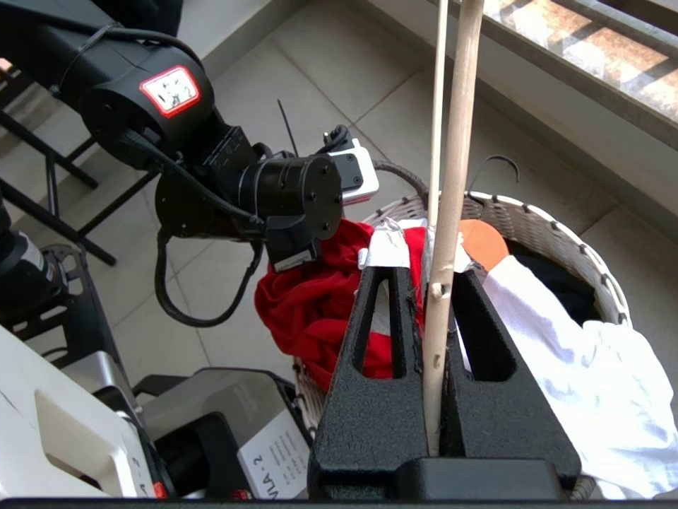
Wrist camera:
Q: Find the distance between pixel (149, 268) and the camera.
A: About 129.3cm.
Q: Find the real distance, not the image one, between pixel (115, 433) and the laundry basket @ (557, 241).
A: It's about 49.6cm.
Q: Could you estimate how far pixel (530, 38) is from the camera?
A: Maybe 66.6cm.
